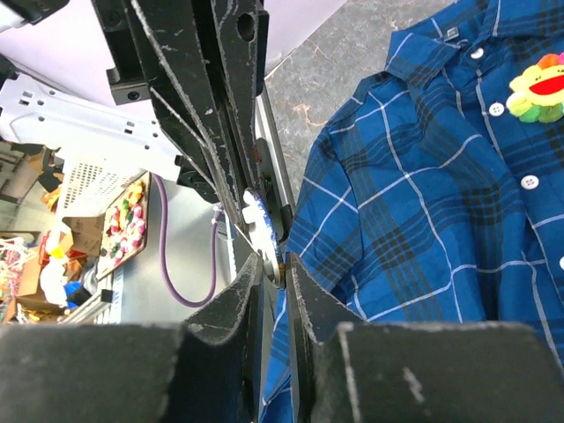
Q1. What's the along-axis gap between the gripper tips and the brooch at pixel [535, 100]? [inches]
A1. Around 7.3 inches forward.

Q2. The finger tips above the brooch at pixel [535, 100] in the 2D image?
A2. No.

